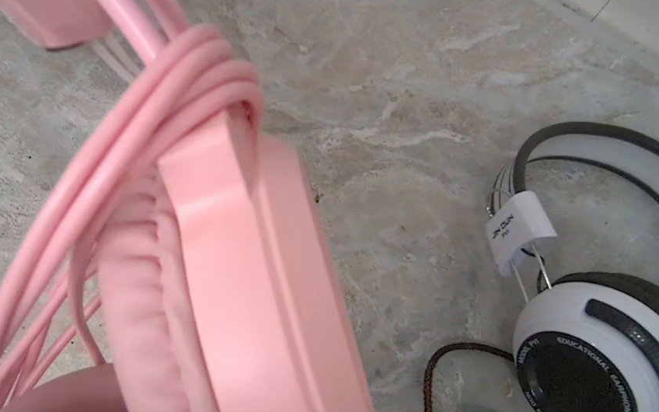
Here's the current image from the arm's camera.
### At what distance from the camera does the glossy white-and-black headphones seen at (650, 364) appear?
293 millimetres.

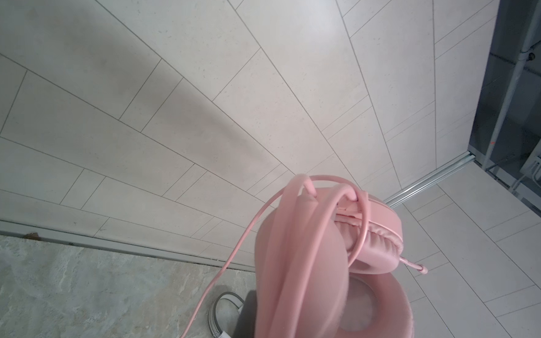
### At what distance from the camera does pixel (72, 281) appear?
410 millimetres.

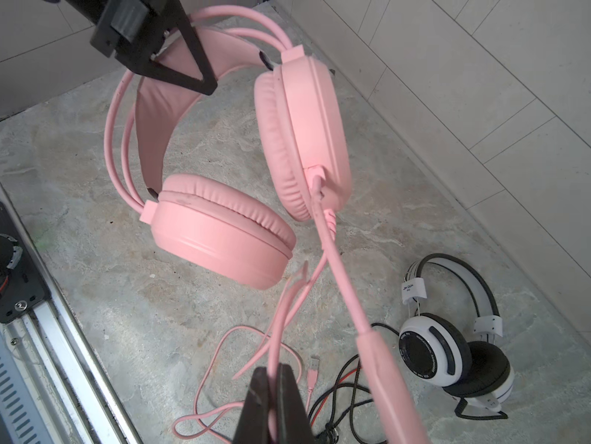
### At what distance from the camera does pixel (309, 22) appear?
674 millimetres.

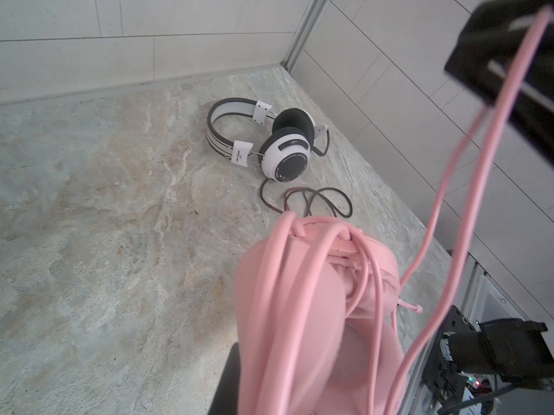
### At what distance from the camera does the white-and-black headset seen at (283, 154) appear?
424 millimetres.

